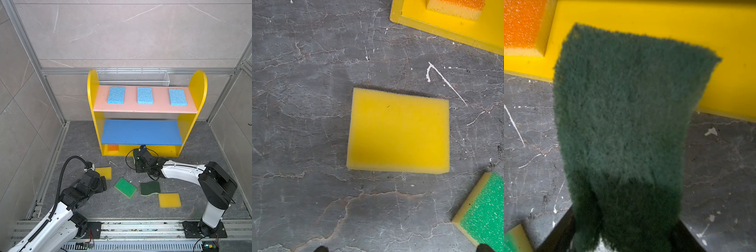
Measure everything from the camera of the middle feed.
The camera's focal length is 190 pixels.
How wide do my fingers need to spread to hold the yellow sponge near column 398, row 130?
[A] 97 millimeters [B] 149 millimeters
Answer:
A
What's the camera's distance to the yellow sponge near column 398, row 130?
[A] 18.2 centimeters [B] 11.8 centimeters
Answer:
A
